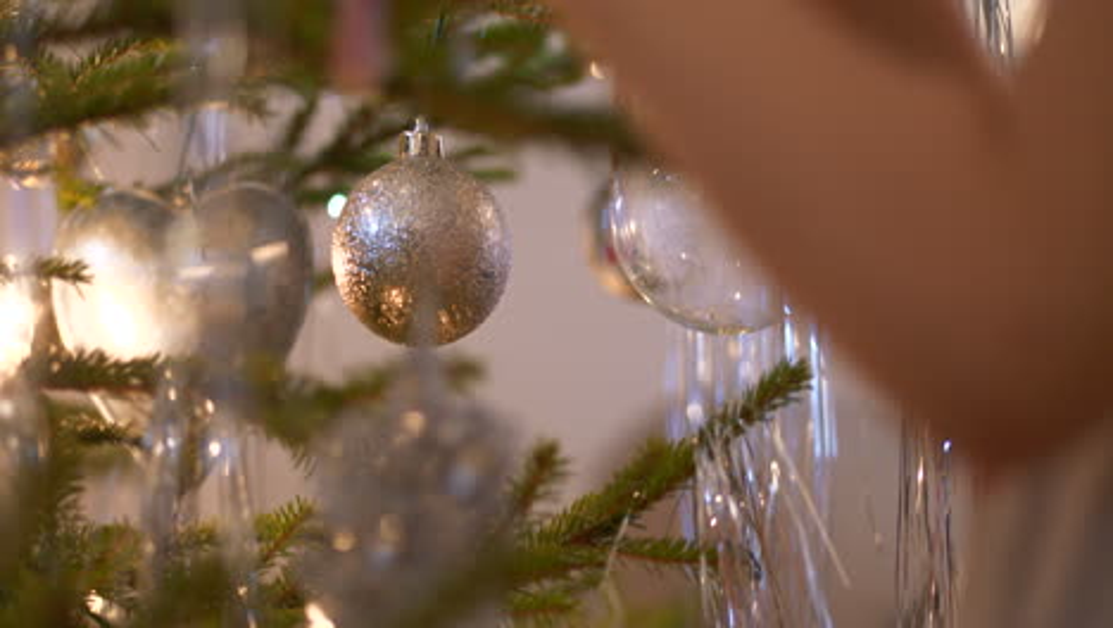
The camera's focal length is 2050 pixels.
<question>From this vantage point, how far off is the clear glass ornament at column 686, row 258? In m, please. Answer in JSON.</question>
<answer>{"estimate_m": 0.634}</answer>
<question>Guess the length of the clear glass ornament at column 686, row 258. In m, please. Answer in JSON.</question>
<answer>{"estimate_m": 0.063}</answer>
